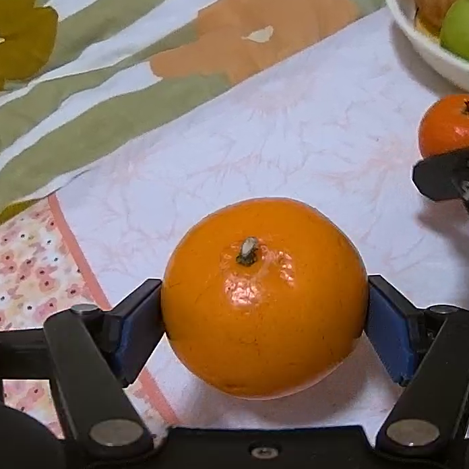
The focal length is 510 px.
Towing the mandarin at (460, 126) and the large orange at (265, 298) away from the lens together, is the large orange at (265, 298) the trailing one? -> Yes.
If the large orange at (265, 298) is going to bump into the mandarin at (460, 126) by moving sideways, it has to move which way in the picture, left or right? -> Right.
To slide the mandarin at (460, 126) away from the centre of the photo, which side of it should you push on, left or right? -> Left.
